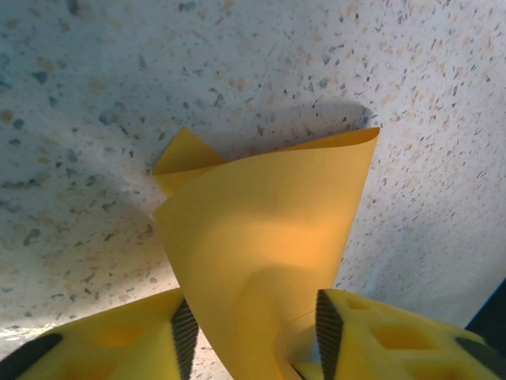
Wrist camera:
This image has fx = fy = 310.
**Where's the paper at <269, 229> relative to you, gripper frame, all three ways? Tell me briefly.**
Travel 4 mm right, 16 mm up and 15 mm forward.

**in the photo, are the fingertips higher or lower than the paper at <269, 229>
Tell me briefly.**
In the photo, the fingertips appear lower than the paper at <269, 229>.

